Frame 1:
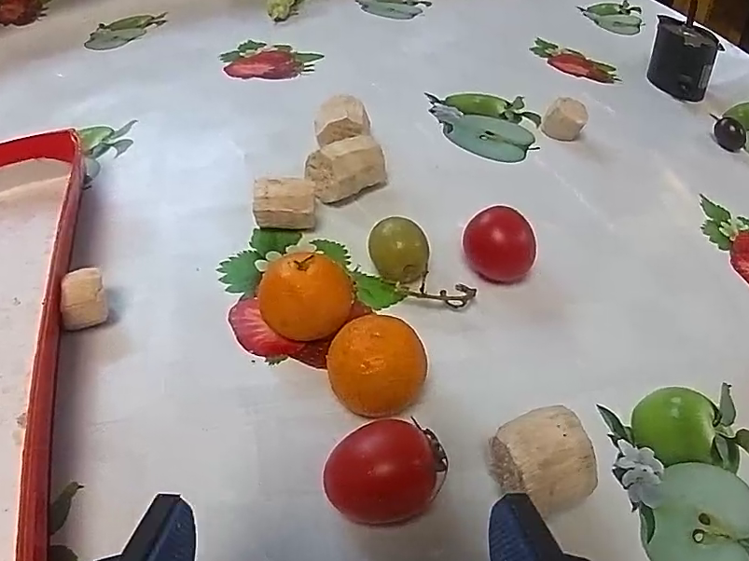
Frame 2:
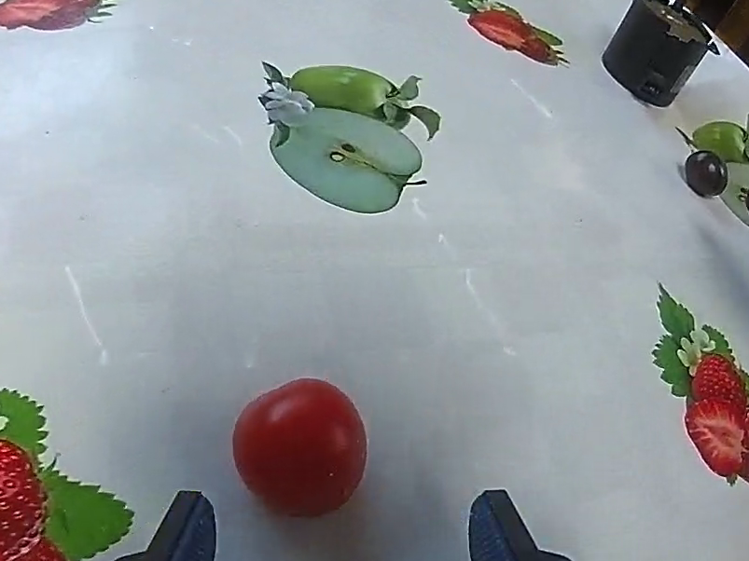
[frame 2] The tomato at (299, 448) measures 31 mm across.
